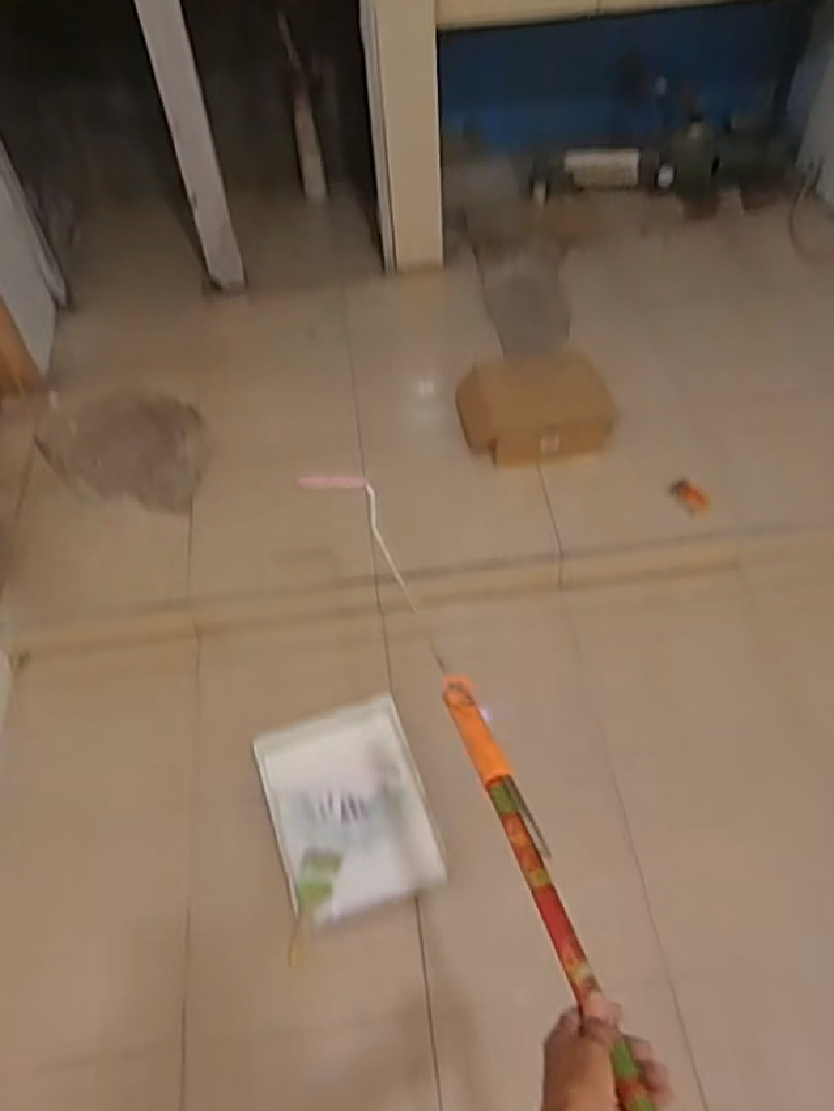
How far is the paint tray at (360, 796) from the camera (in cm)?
149.4
